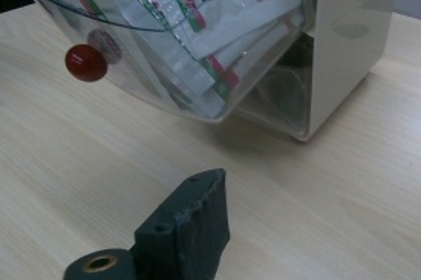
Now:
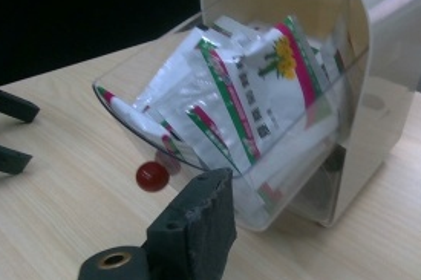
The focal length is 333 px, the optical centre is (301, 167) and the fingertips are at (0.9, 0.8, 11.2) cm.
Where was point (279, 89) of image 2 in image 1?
out of view
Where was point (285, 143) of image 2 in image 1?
[234, 12]
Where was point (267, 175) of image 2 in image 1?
[214, 47]
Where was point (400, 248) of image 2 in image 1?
[384, 161]
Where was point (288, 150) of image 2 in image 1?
[239, 22]
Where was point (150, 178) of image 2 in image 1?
[82, 63]
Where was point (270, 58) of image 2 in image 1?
out of view
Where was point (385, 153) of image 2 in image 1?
[365, 72]
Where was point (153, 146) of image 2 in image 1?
[72, 10]
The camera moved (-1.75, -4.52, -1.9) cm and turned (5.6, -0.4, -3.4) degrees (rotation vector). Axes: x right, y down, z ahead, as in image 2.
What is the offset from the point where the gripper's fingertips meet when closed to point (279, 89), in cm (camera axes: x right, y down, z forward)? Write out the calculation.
Match in image 1: out of view, so can't triangulate
Depth ≈ 17.8 cm
Right of the camera = (x - centre x) · depth / focal length = (279 - 301) · 17.8 / 333 = -1.2 cm
Down from the camera = (y - centre y) · depth / focal length = (89 - 167) · 17.8 / 333 = -4.2 cm
Offset = (right, down, depth) - fingertips = (-1.2, -4.2, 17.8) - (0.9, 0.8, 11.2) = (-2.1, -5.0, 6.6) cm
Is that point where the fingertips would close? no
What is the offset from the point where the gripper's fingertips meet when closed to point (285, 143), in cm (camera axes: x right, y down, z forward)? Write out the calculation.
Match in image 1: (234, 12)
Lens distortion: small
Corrected for the turn = (234, 12) rotated by (-5.6, 0.4, 3.4) degrees = (247, 47)
Disparity in y = 47 - 143 = -96 px
Pixels from centre = 47 - 167 = -120 px
Depth = (focal length · move down - pixels from centre · move ahead) / disparity = (333 · (-4.52) - (-120) · (-1.9)) / (-96) = (-1505.16 - 228) / (-96) = -1733.16 / (-96) = 18.1 cm
Right of the camera = (x - centre x) · depth / focal length = (285 - 301) · 18.1 / 333 = -0.9 cm
Down from the camera = (y - centre y) · depth / focal length = (143 - 167) · 18.1 / 333 = -1.3 cm
Offset = (right, down, depth) - fingertips = (-0.9, -1.3, 18.1) - (0.9, 0.8, 11.2) = (-1.8, -2.1, 6.9) cm
Is that point where the fingertips would close? no
